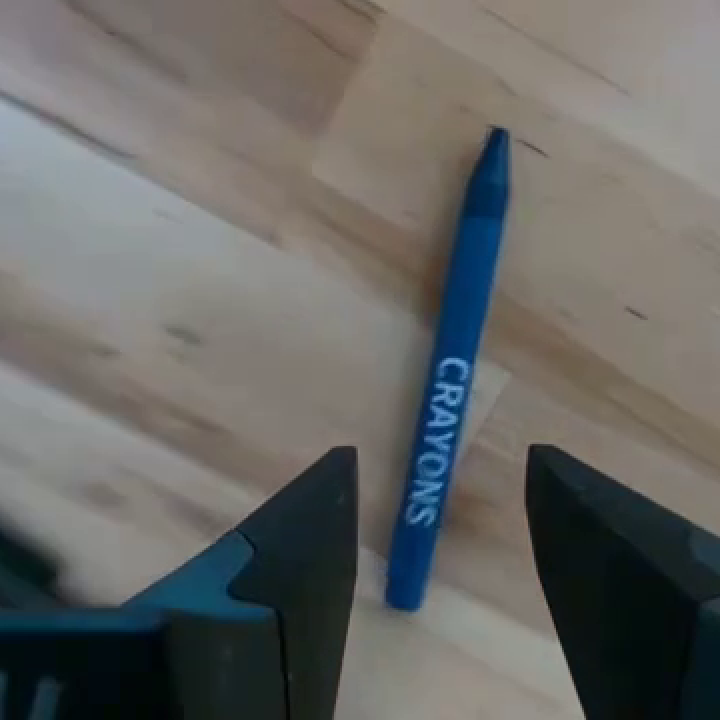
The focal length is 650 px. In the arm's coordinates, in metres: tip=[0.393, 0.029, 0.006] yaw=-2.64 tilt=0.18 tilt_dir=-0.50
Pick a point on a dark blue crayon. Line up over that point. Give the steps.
Dark blue crayon: pixel (449, 361)
Spot straight below the gripper: (452, 457)
Error right in the image ≈ -0.001 m
Error up in the image ≈ 0.017 m
Image right, in the arm's axes = (cos(yaw), sin(yaw)) = (cos(-2.64), sin(-2.64)) = (-0.877, -0.481)
Image up, in the arm's axes = (-sin(yaw), cos(yaw)) = (0.481, -0.877)
Move = error right × image right + error up × image up = -0.001 × (-0.877, -0.481) + 0.017 × (0.481, -0.877) = (0.009, -0.014) m
Target = tip + move = (0.393, 0.029) + (0.009, -0.014) = (0.402, 0.015) m
Length of the move = √(0.009² + (-0.014)²) = 0.017 m
Lined up before moving (within 0.02 m)? 0.017 < 0.02, so yes
